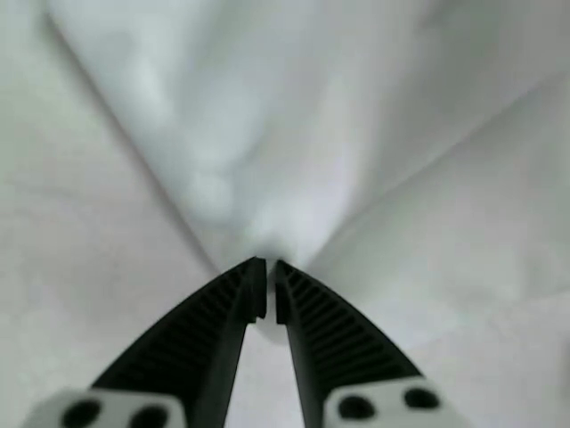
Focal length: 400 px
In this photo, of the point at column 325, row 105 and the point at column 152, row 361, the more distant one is the point at column 325, row 105.
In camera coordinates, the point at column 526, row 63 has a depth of 11.8 centimeters.
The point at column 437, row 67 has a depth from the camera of 11.9 centimeters.
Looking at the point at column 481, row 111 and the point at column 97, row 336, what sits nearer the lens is the point at column 481, row 111.
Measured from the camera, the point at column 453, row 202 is 13.0 centimeters away.
